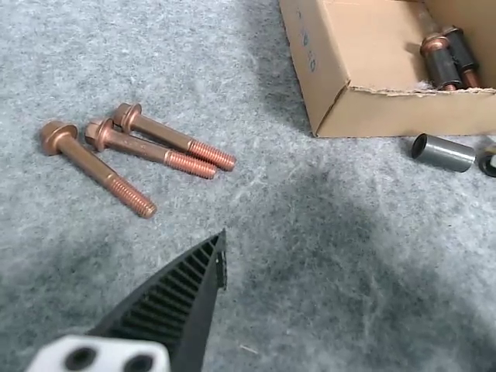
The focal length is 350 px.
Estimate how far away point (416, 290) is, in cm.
19.5
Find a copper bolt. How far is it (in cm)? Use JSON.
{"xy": [101, 135], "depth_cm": 19.5}
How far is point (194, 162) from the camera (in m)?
0.203
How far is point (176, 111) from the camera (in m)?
0.227
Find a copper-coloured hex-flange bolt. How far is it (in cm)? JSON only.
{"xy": [59, 136], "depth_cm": 19.3}
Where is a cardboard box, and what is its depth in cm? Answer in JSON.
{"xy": [359, 62], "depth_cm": 27.4}
